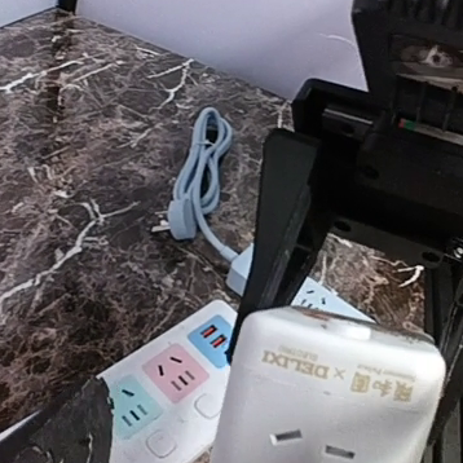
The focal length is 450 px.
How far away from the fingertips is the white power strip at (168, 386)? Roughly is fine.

20 centimeters.

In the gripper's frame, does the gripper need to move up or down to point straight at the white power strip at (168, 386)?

Down.

